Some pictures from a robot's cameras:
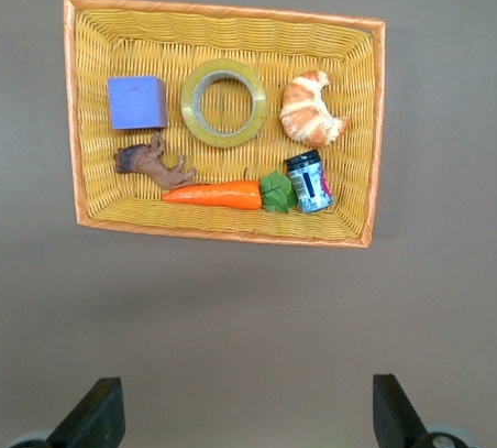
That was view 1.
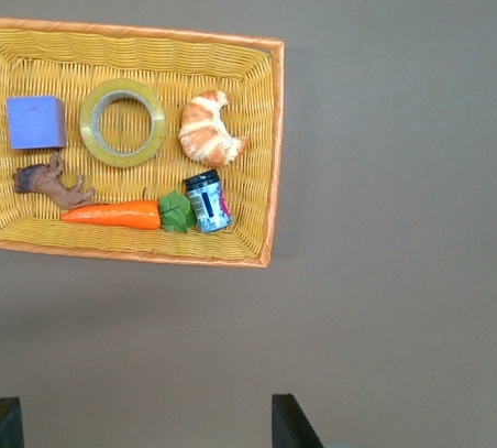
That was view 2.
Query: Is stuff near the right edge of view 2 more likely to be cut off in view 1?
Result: yes
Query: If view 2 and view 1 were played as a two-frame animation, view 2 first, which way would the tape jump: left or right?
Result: right
